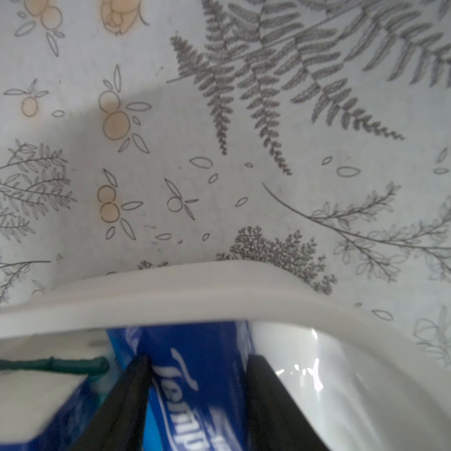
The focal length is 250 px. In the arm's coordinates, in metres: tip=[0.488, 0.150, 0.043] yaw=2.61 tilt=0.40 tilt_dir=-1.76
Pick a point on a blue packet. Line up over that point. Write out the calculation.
Blue packet: at (203, 343)
Going straight down, the gripper lands at: (199, 369)
Error right in the picture: about 0.004 m
Error up in the picture: about 0.019 m
Picture right, in the arm's axes = (cos(yaw), sin(yaw)) = (cos(2.61), sin(2.61)) = (-0.862, 0.507)
Picture up, in the arm's axes = (-sin(yaw), cos(yaw)) = (-0.507, -0.862)
Move = error right * picture right + error up * picture up = 0.004 * (-0.862, 0.507) + 0.019 * (-0.507, -0.862) = (-0.013, -0.014) m
Target = tip + move = (0.488, 0.150) + (-0.013, -0.014) = (0.475, 0.136) m
Length of the move = sqrt((-0.013)^2 + (-0.014)^2) = 0.019 m
Lined up to begin with (within 0.02 m)? 0.019 < 0.02, so yes
